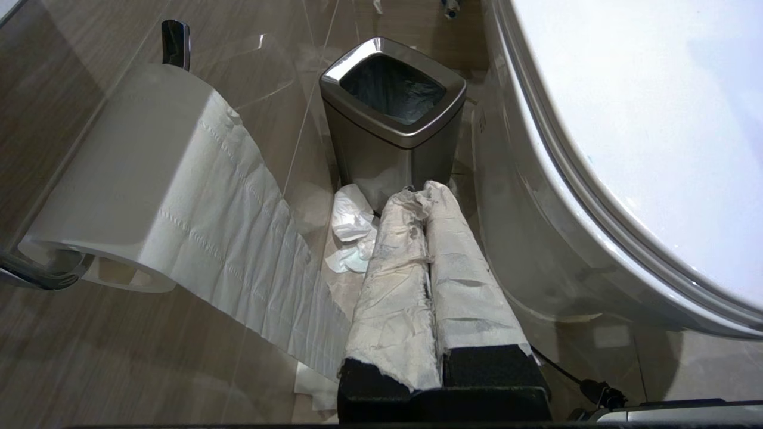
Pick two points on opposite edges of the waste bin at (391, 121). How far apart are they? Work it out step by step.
Physical size ≈ 24.2 cm
Edge pixels: (331, 135), (462, 105)
Apparent size = √((462 − 331)² + (135 − 105)²) = 134 px
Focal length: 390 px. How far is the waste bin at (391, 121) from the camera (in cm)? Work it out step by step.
Depth = focal length × physical size ÷ apparent size = 390 × 24.2 ÷ 134 = 70.4 cm
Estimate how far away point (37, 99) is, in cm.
20.5
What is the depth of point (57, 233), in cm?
14.6
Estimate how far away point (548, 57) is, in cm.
43.0
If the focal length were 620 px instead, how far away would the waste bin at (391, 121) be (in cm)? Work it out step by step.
Depth = focal length × physical size ÷ apparent size = 620 × 24.2 ÷ 134 = 112.0 cm
